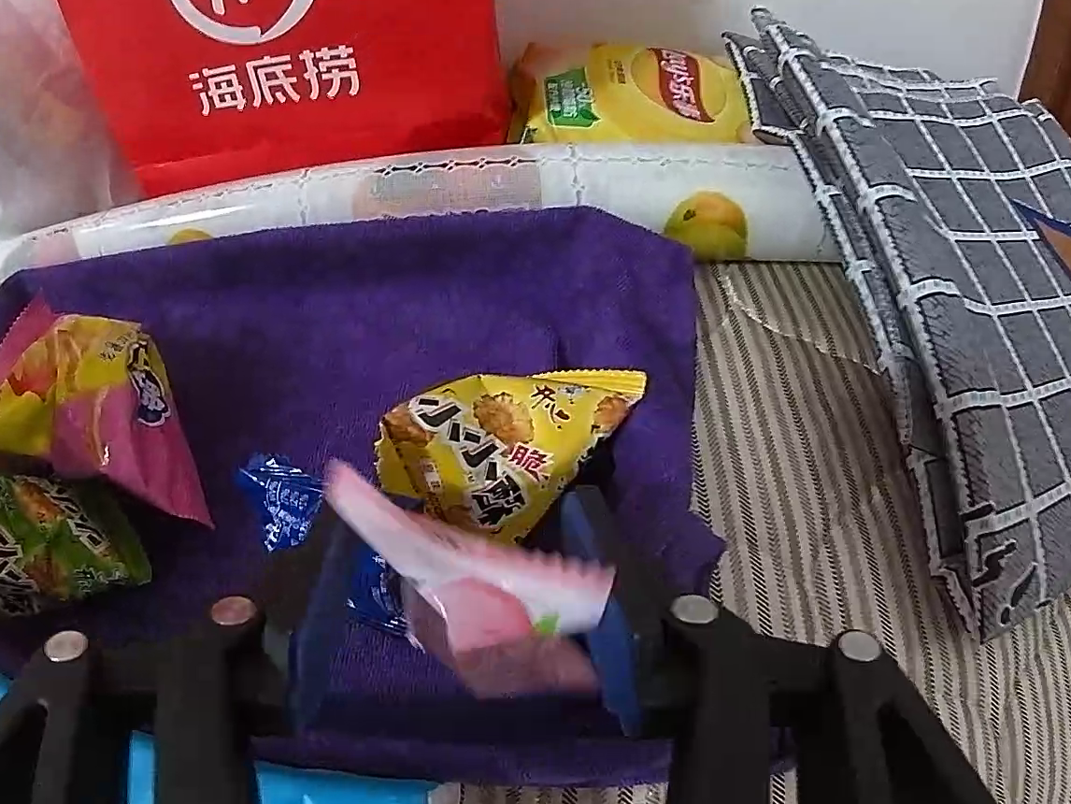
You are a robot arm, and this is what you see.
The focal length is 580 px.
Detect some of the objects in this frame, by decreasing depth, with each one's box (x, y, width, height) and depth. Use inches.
1. yellow snack bag: [508, 44, 248, 100], 11.5 in
2. yellow chip bag: [376, 370, 270, 171], 5.9 in
3. blue candy wrapper: [236, 453, 172, 184], 5.5 in

